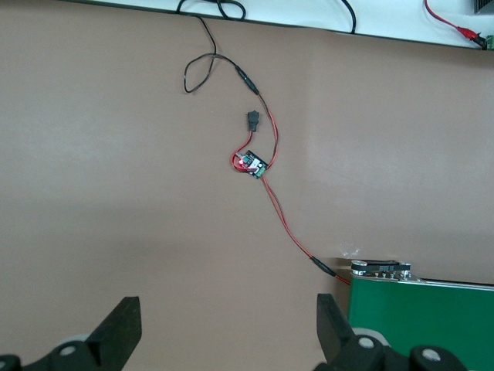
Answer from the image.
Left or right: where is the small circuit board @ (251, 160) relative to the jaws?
right
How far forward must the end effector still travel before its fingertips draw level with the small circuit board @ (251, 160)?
16.6 in
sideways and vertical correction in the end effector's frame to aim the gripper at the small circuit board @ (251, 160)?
0.5 in right; 3.2 in up
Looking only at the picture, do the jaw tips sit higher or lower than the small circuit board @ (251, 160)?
lower
